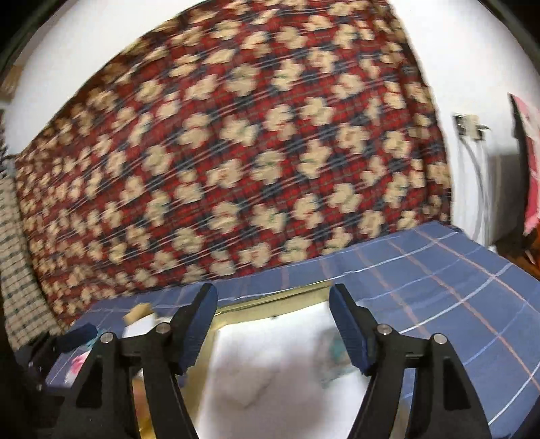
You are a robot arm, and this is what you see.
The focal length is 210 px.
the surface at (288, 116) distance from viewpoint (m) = 0.40
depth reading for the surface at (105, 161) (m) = 0.40
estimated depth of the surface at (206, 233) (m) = 0.47
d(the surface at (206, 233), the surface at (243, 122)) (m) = 0.27
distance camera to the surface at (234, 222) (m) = 0.46
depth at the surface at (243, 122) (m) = 0.39
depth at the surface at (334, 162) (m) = 0.43
